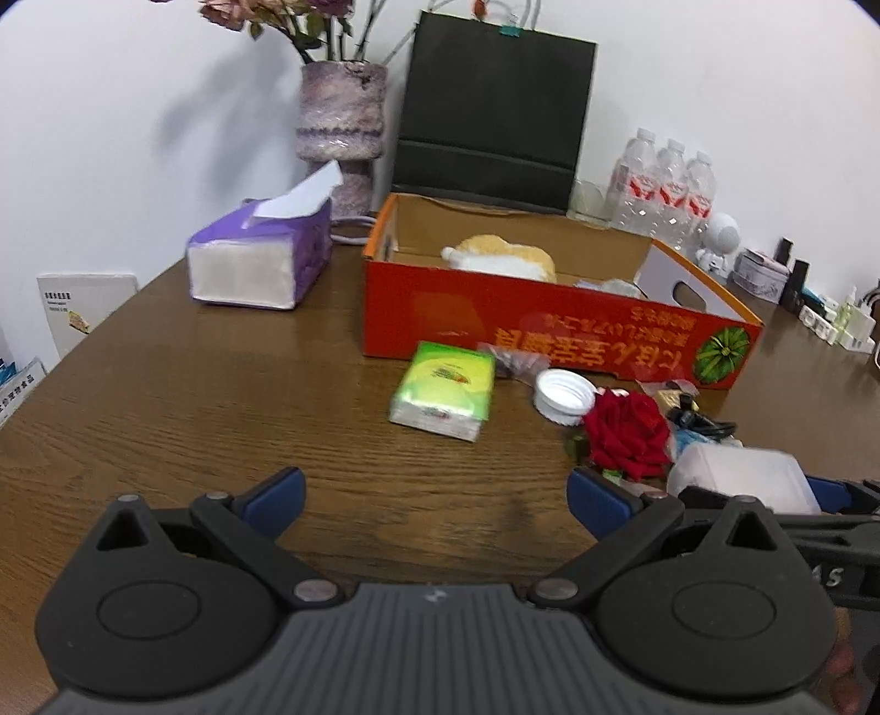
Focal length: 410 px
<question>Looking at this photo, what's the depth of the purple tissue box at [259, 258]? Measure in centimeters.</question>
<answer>29.7</answer>
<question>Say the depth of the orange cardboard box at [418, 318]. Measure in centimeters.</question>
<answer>26.5</answer>
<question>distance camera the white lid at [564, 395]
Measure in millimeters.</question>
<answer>247</answer>
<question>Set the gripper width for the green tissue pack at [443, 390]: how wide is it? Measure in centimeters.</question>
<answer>5.2</answer>
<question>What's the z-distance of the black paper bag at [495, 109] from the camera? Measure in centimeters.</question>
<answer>47.7</answer>
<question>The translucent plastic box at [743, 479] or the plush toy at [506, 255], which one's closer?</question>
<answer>translucent plastic box</answer>
